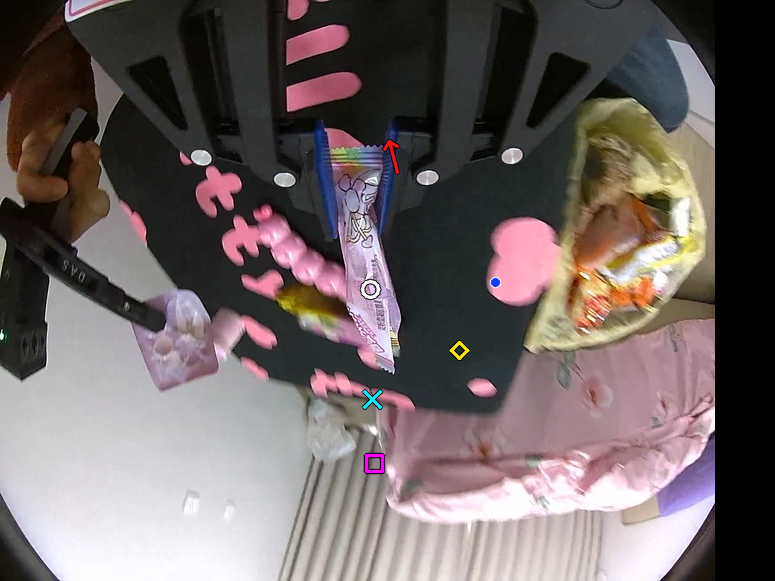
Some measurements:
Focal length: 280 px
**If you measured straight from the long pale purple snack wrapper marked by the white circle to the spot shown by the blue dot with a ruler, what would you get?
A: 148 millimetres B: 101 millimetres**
A: 148 millimetres

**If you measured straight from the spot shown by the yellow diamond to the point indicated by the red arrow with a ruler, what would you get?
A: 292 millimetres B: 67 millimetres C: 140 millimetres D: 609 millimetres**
A: 292 millimetres

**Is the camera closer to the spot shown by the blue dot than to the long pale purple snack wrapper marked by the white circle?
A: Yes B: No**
B: No

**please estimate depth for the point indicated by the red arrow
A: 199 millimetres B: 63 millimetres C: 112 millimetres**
B: 63 millimetres

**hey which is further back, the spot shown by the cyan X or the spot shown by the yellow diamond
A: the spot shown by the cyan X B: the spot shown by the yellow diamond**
A: the spot shown by the cyan X

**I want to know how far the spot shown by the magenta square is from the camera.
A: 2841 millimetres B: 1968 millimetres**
B: 1968 millimetres

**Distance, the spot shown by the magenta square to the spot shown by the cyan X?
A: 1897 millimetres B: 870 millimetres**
A: 1897 millimetres

